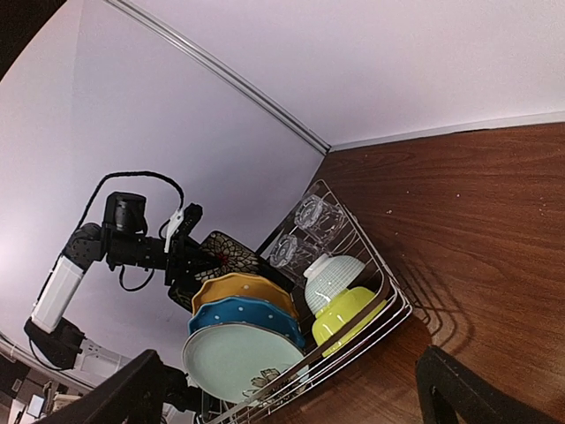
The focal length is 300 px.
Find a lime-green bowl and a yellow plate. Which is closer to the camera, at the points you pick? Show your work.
Lime-green bowl: pixel (348, 304), depth ≈ 34.4 cm
Yellow plate: pixel (236, 283), depth ≈ 48.5 cm
Compare the depths: 34.4 < 48.5
Closer to the camera: lime-green bowl
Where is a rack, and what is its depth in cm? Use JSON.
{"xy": [267, 397], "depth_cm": 37.9}
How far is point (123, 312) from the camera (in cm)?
70.8
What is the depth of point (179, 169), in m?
0.762
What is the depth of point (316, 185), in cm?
56.0
